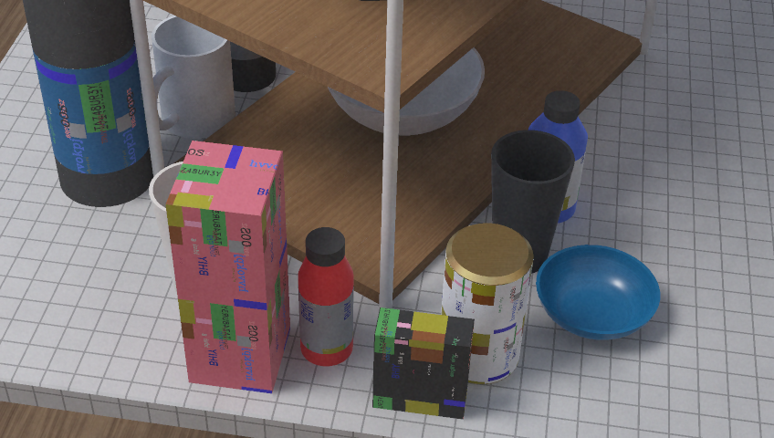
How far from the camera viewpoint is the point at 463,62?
4.098 ft

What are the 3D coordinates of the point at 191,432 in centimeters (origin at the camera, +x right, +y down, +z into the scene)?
(-27.3, 29.8, 176.2)

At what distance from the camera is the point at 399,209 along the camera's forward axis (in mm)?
1141

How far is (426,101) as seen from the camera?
1.251 metres

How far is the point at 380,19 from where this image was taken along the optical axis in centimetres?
99.8

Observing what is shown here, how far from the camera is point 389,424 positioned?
0.980m

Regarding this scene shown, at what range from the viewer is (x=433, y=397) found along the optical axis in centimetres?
97.2

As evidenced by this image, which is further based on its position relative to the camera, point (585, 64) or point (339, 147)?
point (585, 64)

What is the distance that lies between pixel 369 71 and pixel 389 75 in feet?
0.167

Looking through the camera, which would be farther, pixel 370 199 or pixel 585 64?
pixel 585 64

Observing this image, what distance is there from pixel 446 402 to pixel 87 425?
93.1cm

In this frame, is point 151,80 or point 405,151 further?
point 405,151

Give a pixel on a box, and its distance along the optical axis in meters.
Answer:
(231, 264), 0.905 meters

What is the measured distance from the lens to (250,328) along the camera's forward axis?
94.9 cm

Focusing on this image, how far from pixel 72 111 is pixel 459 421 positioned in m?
0.421

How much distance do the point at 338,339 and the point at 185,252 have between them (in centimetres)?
16.2

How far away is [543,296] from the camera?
105.9 centimetres

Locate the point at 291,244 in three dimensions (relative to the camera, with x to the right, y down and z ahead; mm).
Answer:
(-83, 22, 1105)
